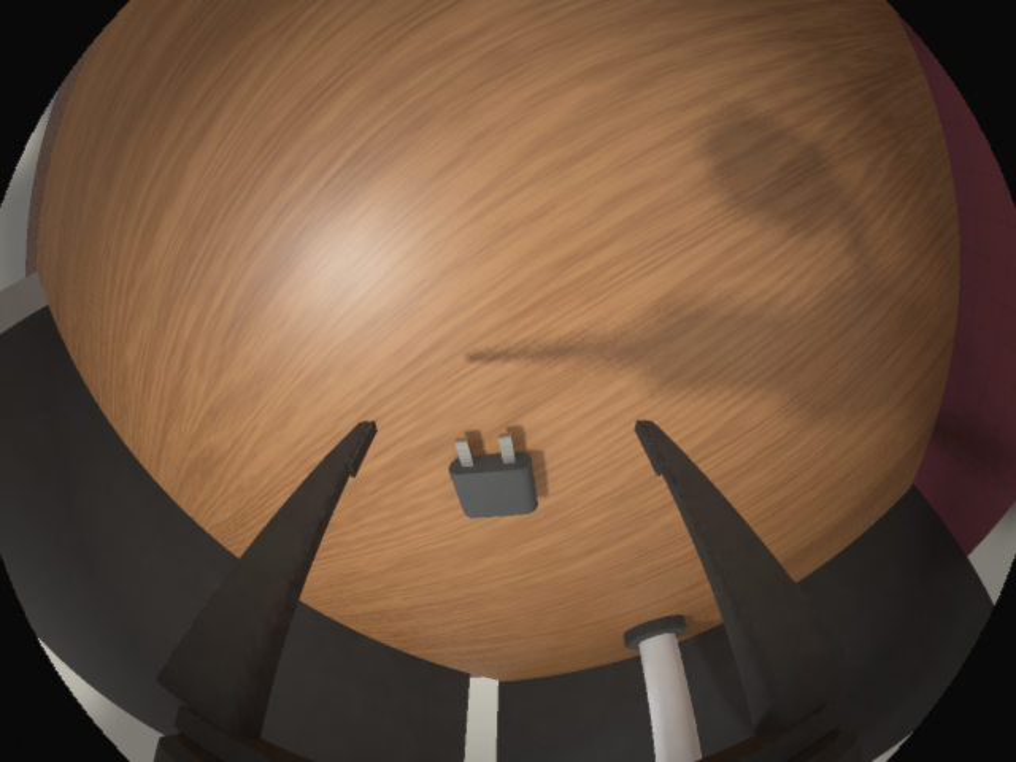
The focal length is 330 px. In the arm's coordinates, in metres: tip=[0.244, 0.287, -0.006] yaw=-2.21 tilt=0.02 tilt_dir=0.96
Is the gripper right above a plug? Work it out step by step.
Plug: pixel (494, 480)
Going straight down, the gripper lands at: (508, 361)
Offset right in the picture ≈ -0.007 m
Offset up in the picture ≈ -0.060 m
Picture right, in the arm's axes = (cos(yaw), sin(yaw)) = (cos(-2.21), sin(-2.21)) = (-0.597, -0.803)
Picture up, in the arm's axes = (-sin(yaw), cos(yaw)) = (0.803, -0.597)
Move = offset right × picture right + offset up × picture up = -0.007 × (-0.597, -0.803) + (-0.060) × (0.803, -0.597) = (-0.044, 0.041) m
Goal = tip + move = (0.244, 0.287) + (-0.044, 0.041) = (0.200, 0.328) m
Length of the move = √((-0.044)² + 0.041²) = 0.060 m
Lined up (within 0.02 m)? 0.060 ≥ 0.02, so no
